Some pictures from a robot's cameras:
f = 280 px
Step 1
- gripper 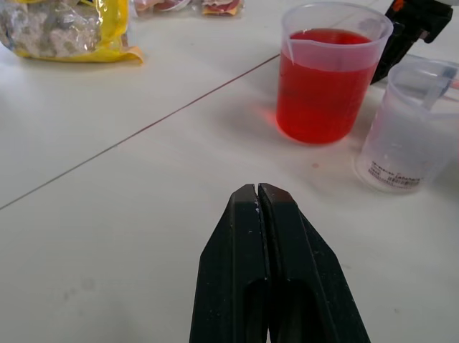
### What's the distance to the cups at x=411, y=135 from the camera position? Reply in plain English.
Depth: 0.208 metres.

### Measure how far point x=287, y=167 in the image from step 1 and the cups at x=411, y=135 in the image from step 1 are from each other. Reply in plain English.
approx 0.104 metres

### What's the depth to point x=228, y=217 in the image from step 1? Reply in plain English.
Roughly 0.074 metres.

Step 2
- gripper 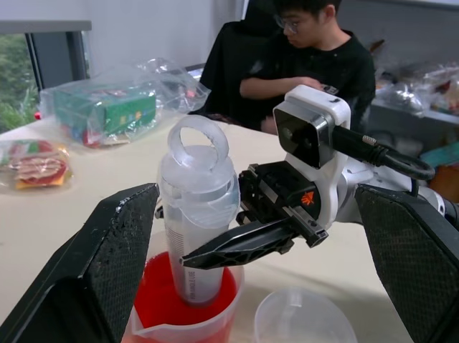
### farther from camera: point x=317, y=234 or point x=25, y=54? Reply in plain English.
Point x=25, y=54 is farther.

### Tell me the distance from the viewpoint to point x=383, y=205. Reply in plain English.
Roughly 0.085 metres.

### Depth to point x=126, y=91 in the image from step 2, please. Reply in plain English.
Point x=126, y=91 in the image from step 2 sits about 0.602 metres away.

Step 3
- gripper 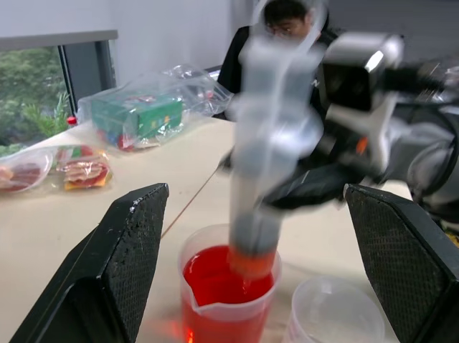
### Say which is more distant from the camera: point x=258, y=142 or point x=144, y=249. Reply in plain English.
That's point x=258, y=142.

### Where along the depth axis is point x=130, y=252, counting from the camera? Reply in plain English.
About 0.069 metres.

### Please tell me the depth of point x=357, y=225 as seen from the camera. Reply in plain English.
Around 0.094 metres.

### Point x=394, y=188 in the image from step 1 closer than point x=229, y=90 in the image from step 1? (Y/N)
Y

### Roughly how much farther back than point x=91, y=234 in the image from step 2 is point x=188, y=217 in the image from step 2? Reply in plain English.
Something like 0.093 metres.

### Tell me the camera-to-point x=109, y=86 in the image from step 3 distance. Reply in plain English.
Looks like 0.969 metres.

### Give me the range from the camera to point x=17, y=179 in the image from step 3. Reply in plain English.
Close to 0.418 metres.

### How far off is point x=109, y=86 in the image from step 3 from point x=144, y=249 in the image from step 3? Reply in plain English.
It comes to 1.030 metres.

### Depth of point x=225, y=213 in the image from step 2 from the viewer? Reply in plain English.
That's 0.166 metres.

